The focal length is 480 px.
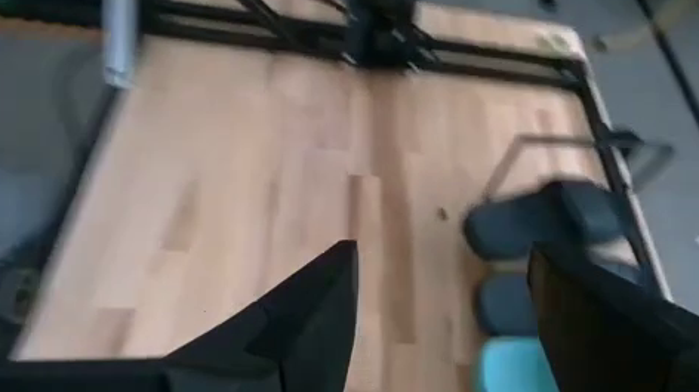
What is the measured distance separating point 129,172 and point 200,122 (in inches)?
4.54

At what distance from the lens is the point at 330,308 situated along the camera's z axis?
0.261 feet

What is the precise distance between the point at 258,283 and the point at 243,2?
41.8cm

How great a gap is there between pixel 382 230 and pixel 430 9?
48.0 cm

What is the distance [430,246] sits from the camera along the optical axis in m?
0.626

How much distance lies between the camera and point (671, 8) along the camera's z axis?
103.03 inches

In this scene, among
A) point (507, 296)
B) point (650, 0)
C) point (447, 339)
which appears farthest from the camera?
point (650, 0)

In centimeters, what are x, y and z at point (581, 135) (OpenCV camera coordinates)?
(39.2, -10.3, 76.7)

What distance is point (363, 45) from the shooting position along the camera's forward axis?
2.490ft

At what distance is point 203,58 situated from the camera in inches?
29.78

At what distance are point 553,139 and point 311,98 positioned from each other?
0.392 m

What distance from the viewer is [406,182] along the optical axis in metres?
0.676

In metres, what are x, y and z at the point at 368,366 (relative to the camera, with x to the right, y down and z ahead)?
(0.022, 0.189, 0.539)

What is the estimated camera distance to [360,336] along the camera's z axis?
0.556 metres

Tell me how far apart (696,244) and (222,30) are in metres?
1.893

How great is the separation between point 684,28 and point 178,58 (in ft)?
9.587

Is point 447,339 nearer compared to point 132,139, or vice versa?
point 447,339

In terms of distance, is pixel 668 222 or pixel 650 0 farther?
pixel 650 0

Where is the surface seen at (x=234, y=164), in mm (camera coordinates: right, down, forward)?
(-151, -42, 660)

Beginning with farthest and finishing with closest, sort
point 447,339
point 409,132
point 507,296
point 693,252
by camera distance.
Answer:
point 693,252 > point 409,132 > point 447,339 > point 507,296

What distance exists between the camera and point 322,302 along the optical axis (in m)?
0.075

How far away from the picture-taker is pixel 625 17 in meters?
2.504

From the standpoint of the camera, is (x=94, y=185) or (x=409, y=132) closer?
(x=94, y=185)
